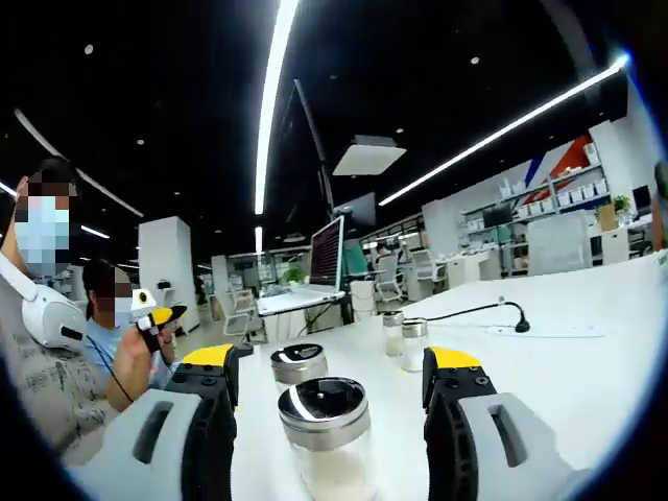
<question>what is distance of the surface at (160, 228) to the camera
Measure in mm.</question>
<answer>3628</answer>
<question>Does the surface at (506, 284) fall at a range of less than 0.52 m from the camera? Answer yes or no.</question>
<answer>no</answer>
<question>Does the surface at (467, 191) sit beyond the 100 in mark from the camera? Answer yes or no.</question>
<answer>yes</answer>
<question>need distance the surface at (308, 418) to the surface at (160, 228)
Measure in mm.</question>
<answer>5101</answer>
